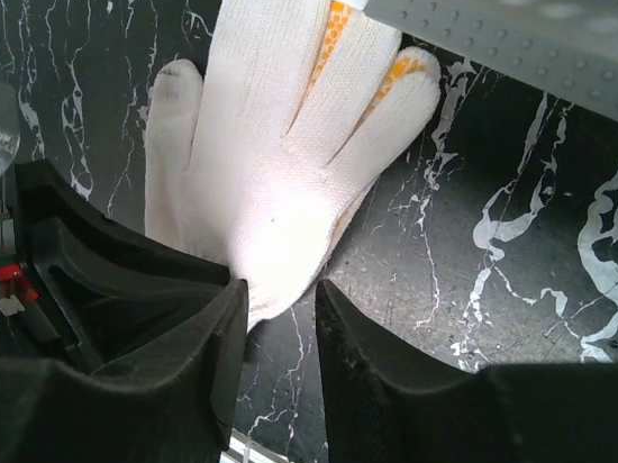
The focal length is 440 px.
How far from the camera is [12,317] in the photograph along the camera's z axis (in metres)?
0.150

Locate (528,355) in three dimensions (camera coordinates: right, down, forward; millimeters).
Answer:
(99, 56, 201)

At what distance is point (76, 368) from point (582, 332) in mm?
218

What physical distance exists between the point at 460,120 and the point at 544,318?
94mm

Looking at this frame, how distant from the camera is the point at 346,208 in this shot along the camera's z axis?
0.214 metres

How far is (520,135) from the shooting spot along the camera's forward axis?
185 mm

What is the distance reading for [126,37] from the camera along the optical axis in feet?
0.899

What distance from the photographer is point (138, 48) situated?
10.67 inches

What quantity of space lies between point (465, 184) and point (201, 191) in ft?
0.467

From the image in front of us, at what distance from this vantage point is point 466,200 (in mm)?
200

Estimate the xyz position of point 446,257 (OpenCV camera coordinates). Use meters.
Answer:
(0.064, 0.012, 0.209)

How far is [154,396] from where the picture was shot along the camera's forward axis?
0.140 ft

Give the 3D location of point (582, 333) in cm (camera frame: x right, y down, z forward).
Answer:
(11.5, 4.3, 18.9)

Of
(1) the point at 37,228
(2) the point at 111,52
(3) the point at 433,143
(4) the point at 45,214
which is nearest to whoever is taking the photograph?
(1) the point at 37,228

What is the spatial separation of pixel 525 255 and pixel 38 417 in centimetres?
19.8

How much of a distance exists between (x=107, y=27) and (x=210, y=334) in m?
0.267

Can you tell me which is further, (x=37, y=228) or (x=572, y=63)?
(x=37, y=228)

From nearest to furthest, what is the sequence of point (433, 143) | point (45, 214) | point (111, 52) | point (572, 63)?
point (572, 63), point (45, 214), point (433, 143), point (111, 52)

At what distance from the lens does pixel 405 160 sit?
20.9cm

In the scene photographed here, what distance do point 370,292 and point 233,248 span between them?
0.262ft

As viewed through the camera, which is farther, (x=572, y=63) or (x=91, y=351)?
(x=91, y=351)

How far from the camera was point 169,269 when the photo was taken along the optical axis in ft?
0.740

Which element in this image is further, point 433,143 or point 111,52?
point 111,52
